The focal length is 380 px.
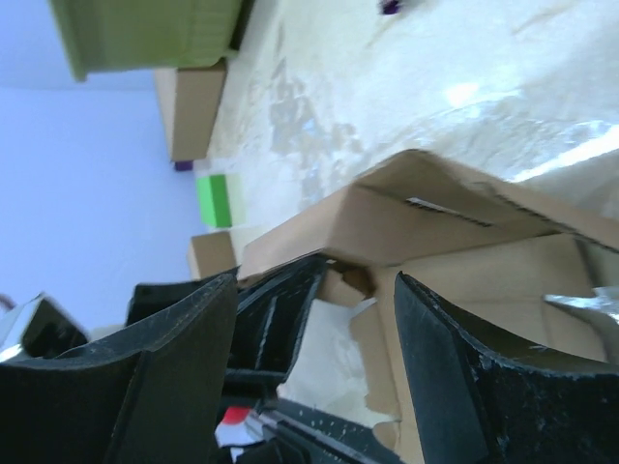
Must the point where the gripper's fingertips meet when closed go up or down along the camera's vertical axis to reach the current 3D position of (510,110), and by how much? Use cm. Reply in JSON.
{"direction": "up", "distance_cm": 6.8}

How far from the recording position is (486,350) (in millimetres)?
76

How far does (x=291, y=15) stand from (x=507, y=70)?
0.690ft

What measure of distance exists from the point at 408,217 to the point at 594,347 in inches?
3.19

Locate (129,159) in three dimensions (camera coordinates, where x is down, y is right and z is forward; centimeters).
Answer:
(-17.5, -41.6, 83.7)

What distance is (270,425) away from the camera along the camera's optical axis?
0.566 meters

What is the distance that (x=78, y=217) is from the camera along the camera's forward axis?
76.8 cm

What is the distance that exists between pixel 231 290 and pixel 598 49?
146 millimetres

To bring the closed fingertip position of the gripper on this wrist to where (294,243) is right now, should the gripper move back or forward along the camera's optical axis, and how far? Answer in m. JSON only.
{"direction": "forward", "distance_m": 0.026}

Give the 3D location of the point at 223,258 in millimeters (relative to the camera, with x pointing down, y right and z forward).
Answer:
(33, -150, 613)

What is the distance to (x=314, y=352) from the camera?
0.383 m

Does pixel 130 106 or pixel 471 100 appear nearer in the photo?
pixel 471 100

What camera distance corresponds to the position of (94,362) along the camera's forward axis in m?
0.064

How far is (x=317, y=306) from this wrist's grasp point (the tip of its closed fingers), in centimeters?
21.1

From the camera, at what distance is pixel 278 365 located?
24.1 cm

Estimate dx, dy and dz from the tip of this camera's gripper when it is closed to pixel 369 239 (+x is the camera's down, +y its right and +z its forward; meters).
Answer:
(-0.017, 0.022, 0.001)

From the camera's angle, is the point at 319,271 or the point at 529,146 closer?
the point at 529,146

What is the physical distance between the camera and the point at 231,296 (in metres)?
0.144

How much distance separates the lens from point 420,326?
11.3 cm

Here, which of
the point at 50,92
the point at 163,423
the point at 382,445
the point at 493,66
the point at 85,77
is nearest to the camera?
the point at 163,423

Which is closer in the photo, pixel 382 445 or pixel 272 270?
pixel 272 270

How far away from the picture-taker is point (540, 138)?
0.139 metres

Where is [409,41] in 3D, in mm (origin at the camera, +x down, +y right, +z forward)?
(-99, 46, 189)

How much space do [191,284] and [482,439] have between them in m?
0.218

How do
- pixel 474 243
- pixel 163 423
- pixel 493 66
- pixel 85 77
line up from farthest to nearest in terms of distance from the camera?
1. pixel 85 77
2. pixel 474 243
3. pixel 493 66
4. pixel 163 423

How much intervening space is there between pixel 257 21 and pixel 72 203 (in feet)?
2.027

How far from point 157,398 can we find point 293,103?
28.6 centimetres
